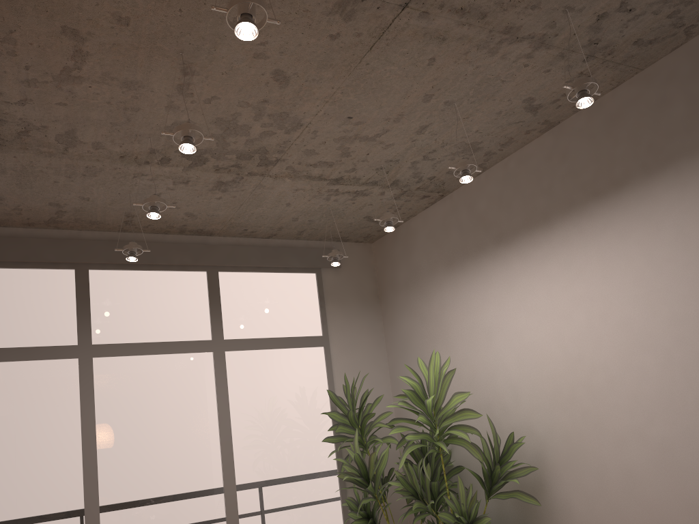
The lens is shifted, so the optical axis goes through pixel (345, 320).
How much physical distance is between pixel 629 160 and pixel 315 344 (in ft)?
9.74

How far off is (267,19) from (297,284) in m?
3.58

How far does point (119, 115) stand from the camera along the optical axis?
316 cm

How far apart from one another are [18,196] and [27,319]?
3.04 ft

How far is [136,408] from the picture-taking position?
4.61 meters

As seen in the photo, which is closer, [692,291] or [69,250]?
[692,291]

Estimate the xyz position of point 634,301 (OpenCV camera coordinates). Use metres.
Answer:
(1.63, -0.10, 3.40)

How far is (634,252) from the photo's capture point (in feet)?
11.1

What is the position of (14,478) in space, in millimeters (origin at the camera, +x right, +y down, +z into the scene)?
(-2280, 1091, 4155)

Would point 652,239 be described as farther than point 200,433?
No

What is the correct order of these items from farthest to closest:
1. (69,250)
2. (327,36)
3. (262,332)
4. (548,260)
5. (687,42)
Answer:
(262,332)
(69,250)
(548,260)
(687,42)
(327,36)

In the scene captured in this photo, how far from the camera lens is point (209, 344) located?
16.3 feet

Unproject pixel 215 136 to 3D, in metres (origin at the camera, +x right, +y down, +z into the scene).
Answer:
(-0.75, -1.07, 3.48)

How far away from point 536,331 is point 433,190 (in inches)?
56.0

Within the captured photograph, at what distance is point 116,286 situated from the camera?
4730 mm

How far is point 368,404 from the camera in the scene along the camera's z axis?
511 centimetres

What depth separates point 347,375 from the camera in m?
5.51

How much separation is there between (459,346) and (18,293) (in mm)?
3340

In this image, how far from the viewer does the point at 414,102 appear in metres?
3.37

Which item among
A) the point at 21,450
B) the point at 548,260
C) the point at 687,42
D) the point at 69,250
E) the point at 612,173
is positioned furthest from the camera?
the point at 69,250

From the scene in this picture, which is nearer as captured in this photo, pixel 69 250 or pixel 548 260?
pixel 548 260

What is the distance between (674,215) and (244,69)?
2.33m

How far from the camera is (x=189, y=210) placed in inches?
179
